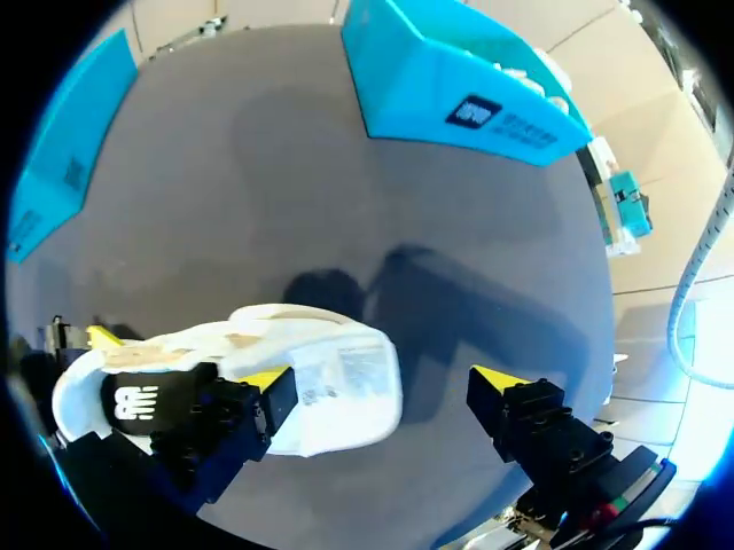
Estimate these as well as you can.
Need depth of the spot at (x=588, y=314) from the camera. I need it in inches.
Roughly 14.9 in.
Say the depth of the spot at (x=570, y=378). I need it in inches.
About 13.3 in from the camera.
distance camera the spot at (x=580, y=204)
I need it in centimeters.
Maybe 42.0 cm.
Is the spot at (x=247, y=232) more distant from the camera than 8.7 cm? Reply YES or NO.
YES.
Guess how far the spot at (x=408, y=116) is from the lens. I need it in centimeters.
Roughly 21.0 cm.
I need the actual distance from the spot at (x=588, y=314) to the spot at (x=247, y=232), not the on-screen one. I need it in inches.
They're about 24.0 in apart.
